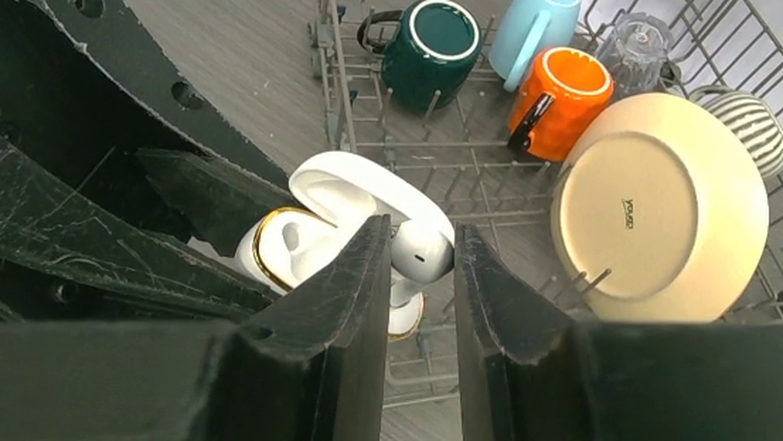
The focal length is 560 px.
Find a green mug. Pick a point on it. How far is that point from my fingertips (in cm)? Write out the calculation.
Where the fingertips would meet: pixel (420, 238), depth ≈ 14.9 cm
Green mug: pixel (431, 54), depth ≈ 50.9 cm
Forward = object depth - fingertip depth = 50.9 - 14.9 = 36.0 cm
Right of the fingertips ≈ 0.3 cm
Down from the fingertips ≈ -12.4 cm
Straight-line distance = √(forward² + right² + down²) = √(36.0² + 0.3² + (-12.4)²) = 38.1 cm
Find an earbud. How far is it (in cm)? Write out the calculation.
Location: (421, 250)
Opposite edges: (396, 232), (444, 275)
Size in the image = √((444 - 396)² + (275 - 232)²) = 64 px
Actual size ≈ 1.7 cm
Depth = focal length × actual size / size in the image = 560 × 1.7 / 64 = 14.9 cm
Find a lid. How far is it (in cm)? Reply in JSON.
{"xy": [341, 186], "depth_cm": 15.0}
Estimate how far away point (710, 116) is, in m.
0.413
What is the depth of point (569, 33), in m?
0.584
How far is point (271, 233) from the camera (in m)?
0.144
